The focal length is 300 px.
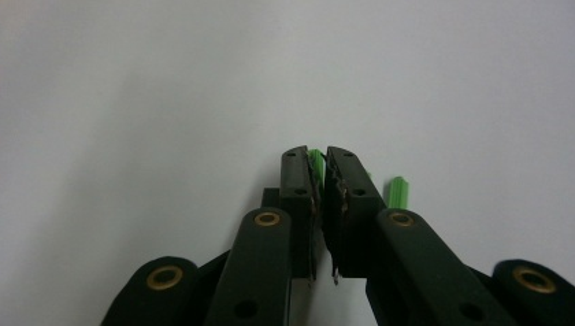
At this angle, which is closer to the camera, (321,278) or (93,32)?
(321,278)

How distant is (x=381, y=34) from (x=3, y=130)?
16.4 cm

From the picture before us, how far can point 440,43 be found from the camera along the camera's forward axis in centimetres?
15.0

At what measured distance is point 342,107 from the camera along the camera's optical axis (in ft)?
0.420

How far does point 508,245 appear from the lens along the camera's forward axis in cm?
11.2

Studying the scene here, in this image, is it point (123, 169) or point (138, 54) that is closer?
point (123, 169)

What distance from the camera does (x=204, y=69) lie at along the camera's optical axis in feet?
0.421

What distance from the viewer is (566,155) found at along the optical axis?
13.1cm

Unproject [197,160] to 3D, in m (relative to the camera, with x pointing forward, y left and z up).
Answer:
(0.112, 0.034, 0.001)

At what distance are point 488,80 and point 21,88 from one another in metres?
0.204

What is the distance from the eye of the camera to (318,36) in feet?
0.470

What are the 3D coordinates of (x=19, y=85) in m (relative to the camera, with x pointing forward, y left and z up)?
(0.116, 0.104, 0.030)

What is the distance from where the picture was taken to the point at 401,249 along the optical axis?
6.0cm

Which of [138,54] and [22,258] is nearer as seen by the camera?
[22,258]

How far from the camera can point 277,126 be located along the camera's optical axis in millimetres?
121

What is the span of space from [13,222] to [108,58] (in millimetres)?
71

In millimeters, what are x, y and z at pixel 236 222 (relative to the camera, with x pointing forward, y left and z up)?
(104, 18, -21)

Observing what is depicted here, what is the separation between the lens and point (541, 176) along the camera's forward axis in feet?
0.411

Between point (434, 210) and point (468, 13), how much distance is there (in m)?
0.119

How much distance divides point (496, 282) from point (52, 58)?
0.166 metres

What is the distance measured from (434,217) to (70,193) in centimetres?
13.2
